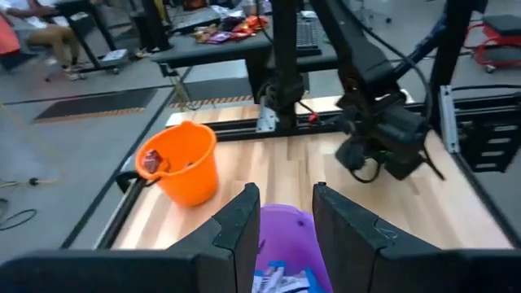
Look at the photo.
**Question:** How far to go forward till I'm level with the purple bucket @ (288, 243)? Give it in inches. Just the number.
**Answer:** 9.9

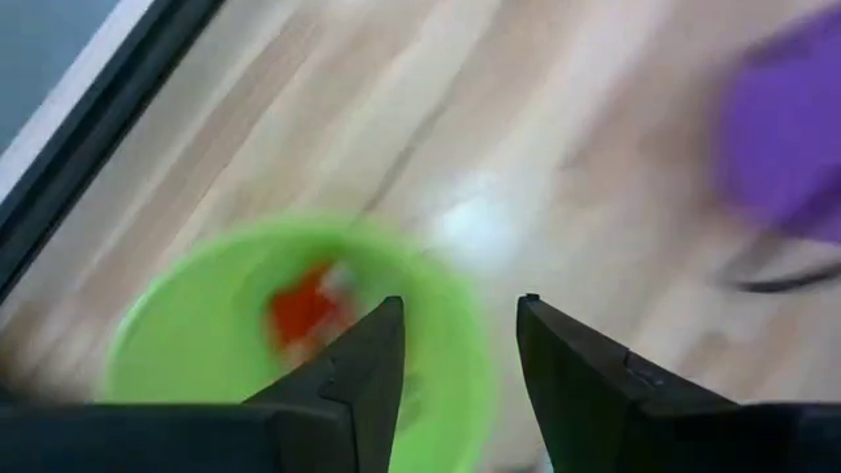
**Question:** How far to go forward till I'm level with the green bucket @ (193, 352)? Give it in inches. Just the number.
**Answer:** 2.3

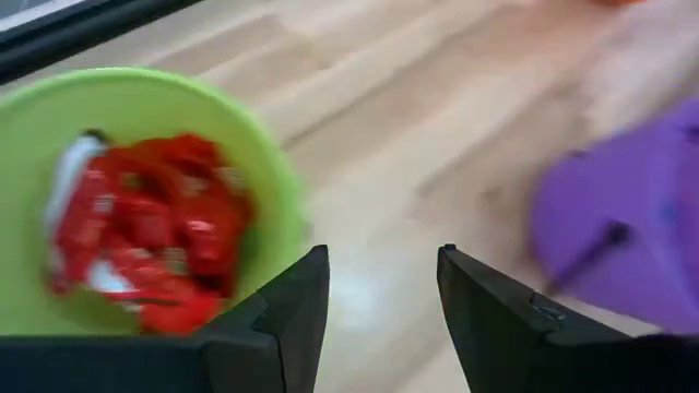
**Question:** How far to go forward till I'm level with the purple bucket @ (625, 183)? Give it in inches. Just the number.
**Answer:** 5.0

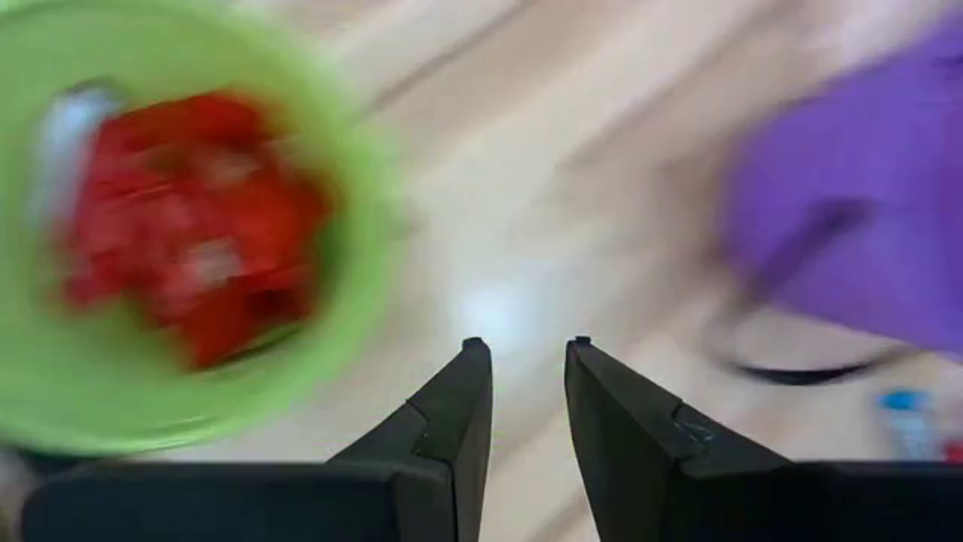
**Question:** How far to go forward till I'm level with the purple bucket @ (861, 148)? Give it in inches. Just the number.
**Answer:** 5.3

